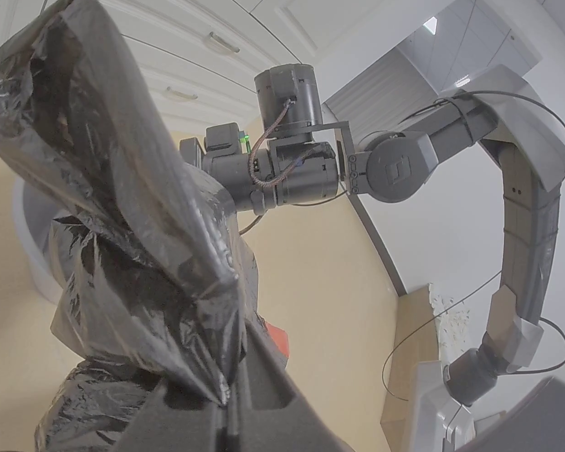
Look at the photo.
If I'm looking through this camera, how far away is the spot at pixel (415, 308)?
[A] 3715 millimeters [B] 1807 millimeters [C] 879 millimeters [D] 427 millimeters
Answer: [B]
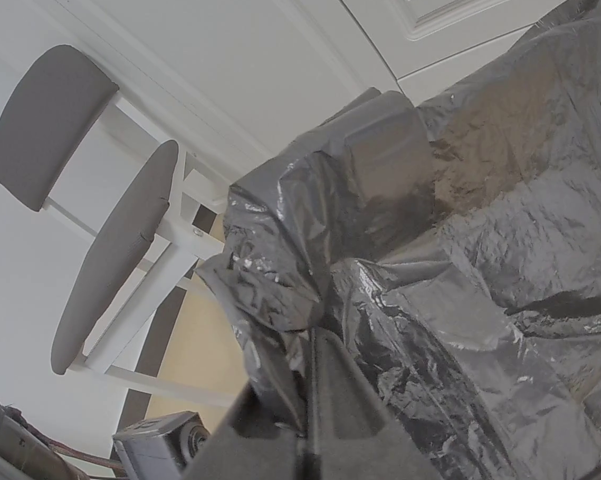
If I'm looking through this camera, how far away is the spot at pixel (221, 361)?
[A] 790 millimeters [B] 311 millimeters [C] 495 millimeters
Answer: [A]
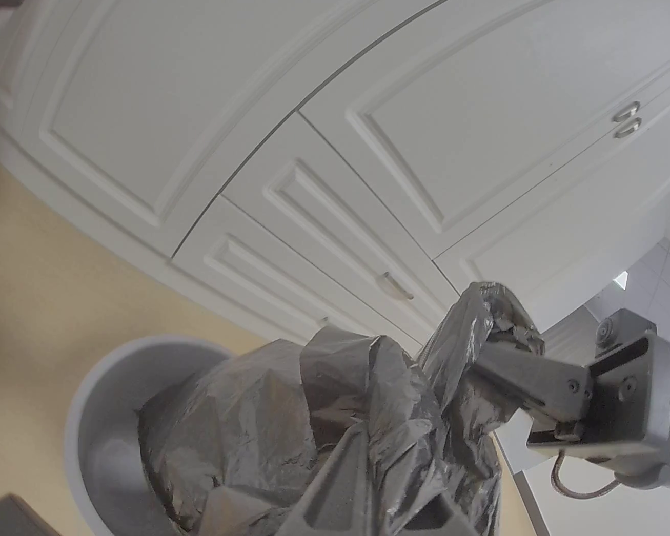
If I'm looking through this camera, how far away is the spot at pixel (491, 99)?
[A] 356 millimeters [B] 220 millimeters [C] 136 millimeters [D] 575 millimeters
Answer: [A]
